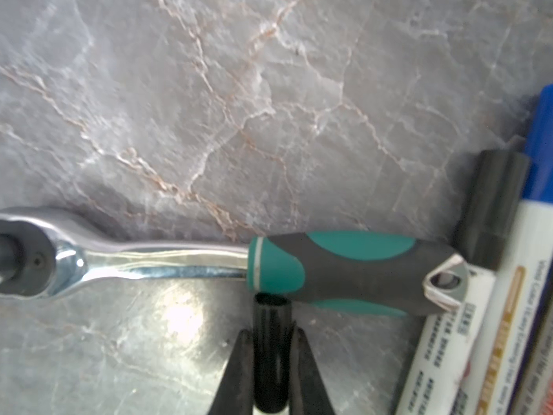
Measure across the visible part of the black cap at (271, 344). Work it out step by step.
Physical size: about 3.8 cm
Edge pixels: (268, 414), (274, 294)
Size in pixels = sqrt((274 - 268)^2 + (414 - 294)^2) = 120 px
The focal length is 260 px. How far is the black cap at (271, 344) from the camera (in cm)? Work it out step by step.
Depth = focal length * physical size / size in pixels = 260 * 3.8 / 120 = 8.2 cm
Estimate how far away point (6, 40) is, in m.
0.090
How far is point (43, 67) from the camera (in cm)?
9.1
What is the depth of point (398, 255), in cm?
7.8
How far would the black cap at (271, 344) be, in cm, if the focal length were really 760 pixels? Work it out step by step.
Depth = focal length * physical size / size in pixels = 760 * 3.8 / 120 = 24.1 cm
